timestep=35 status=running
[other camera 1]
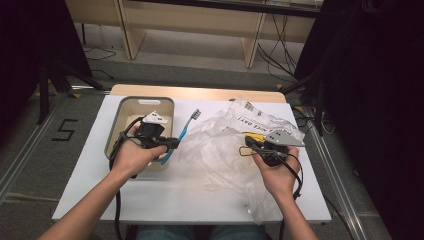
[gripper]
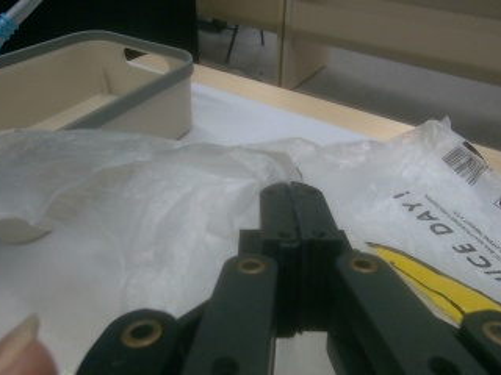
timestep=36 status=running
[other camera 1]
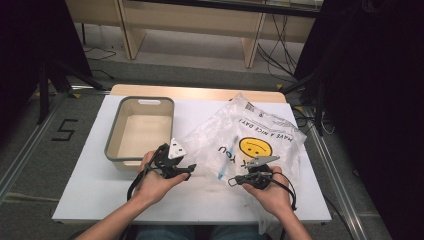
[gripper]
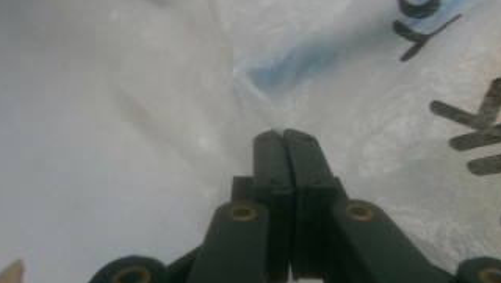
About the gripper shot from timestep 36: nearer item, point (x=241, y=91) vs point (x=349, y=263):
Point (x=349, y=263).
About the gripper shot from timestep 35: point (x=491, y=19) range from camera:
49.0 inches.
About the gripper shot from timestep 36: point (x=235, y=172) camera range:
5.8 inches.
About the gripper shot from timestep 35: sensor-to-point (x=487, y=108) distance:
76.2 inches.
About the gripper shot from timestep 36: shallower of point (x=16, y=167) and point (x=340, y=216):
Point (x=340, y=216).
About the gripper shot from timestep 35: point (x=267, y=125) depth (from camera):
17.5 inches.
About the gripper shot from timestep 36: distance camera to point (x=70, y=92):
6.8 inches.
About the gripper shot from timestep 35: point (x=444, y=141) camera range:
12.0 inches.
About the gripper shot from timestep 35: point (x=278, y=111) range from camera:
18.6 inches.
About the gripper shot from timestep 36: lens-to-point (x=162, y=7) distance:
7.4 inches.
